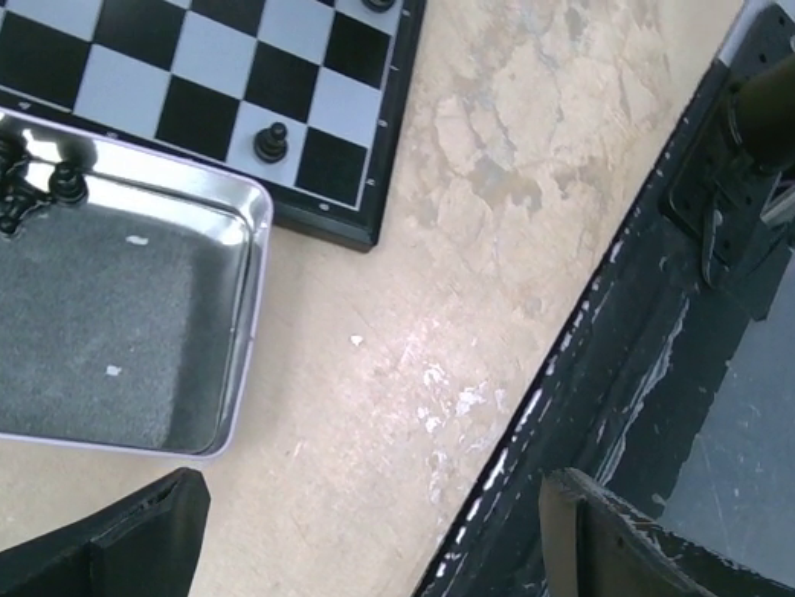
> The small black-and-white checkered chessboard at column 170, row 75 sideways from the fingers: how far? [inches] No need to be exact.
Estimate: 4 inches left.
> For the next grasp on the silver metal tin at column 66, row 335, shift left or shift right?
Pretty sure it's left.
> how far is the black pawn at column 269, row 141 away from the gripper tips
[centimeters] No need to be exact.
Approximately 20 centimeters.
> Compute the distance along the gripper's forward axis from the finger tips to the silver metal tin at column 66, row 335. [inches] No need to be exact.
Around 5 inches to go.
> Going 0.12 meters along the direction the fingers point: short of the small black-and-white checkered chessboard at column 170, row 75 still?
Yes.
